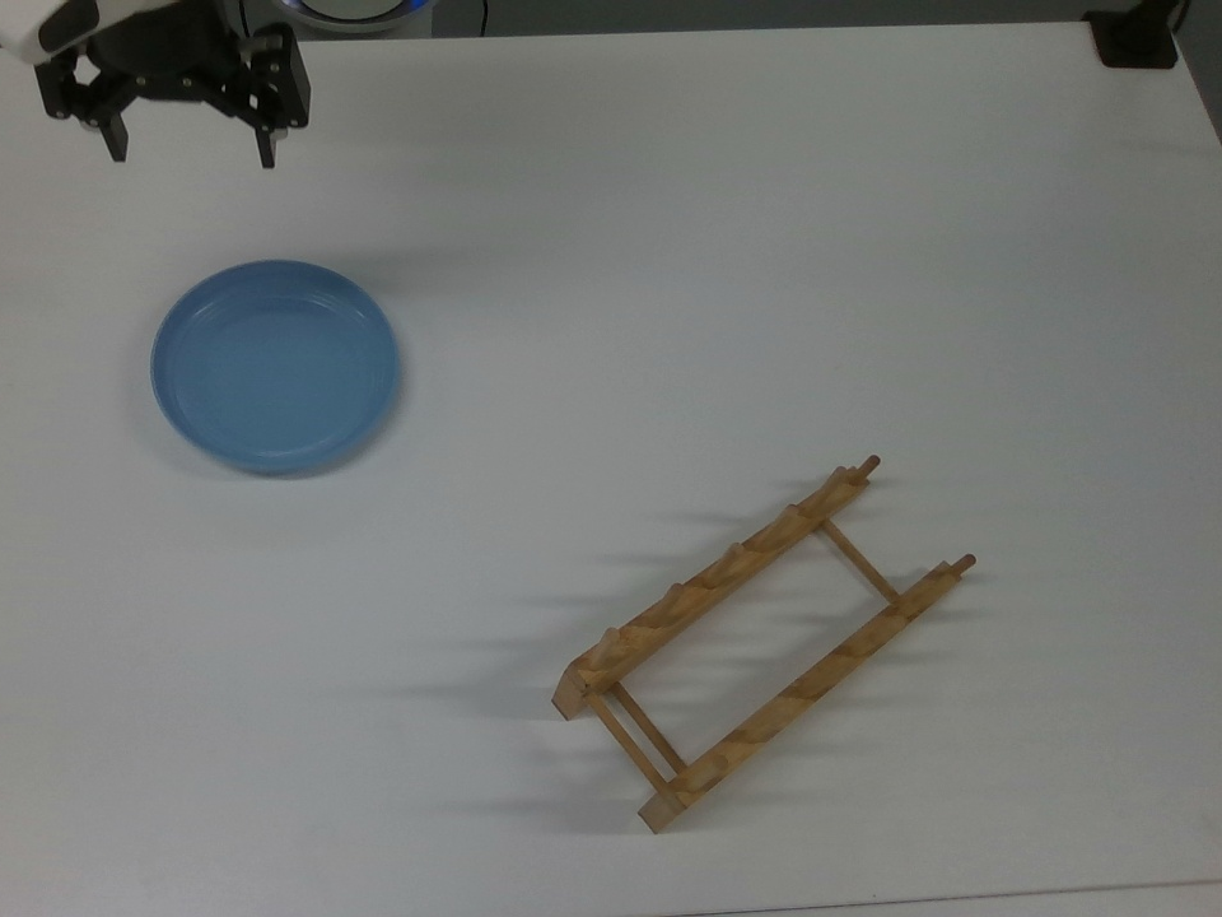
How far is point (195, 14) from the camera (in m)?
0.574
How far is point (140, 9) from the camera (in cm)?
55.9
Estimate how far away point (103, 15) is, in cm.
53.3
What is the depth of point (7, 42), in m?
0.515
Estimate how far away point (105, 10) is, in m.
0.530
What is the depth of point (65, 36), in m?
0.528
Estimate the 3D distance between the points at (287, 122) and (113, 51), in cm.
11.6
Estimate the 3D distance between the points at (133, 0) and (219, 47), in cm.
8.7
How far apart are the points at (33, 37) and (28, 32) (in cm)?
0.4
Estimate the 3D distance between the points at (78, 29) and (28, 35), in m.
0.025
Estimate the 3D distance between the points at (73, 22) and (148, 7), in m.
0.048
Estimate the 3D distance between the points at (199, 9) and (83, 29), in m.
0.067
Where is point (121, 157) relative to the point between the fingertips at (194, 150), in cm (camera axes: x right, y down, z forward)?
-4.3, 0.7, -0.9
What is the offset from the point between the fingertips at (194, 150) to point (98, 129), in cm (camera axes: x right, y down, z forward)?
-5.1, -0.5, -3.0
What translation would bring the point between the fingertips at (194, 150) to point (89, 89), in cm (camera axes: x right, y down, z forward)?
-5.1, -2.4, -4.6
